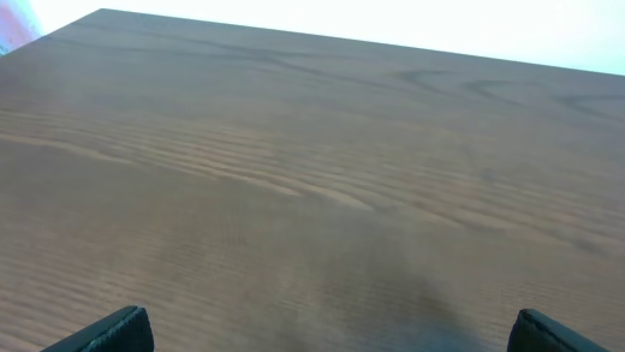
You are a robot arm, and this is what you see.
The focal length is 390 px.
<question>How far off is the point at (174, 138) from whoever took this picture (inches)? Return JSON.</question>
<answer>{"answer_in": 15.7}</answer>
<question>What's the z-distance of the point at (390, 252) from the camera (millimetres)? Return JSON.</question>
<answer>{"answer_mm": 291}</answer>
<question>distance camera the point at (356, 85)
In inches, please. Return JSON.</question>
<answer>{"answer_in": 19.2}</answer>
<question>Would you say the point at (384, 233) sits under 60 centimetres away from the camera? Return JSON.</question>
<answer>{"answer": true}</answer>
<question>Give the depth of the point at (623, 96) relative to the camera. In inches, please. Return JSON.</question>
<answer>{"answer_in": 18.9}</answer>
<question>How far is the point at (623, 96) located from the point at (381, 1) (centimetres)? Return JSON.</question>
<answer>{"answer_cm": 34.6}</answer>
